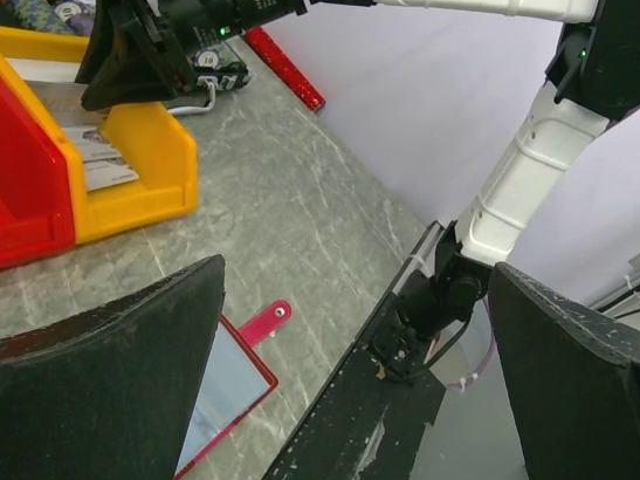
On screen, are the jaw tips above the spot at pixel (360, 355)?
yes
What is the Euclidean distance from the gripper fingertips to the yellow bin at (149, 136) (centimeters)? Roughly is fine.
37
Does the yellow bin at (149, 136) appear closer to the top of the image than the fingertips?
yes
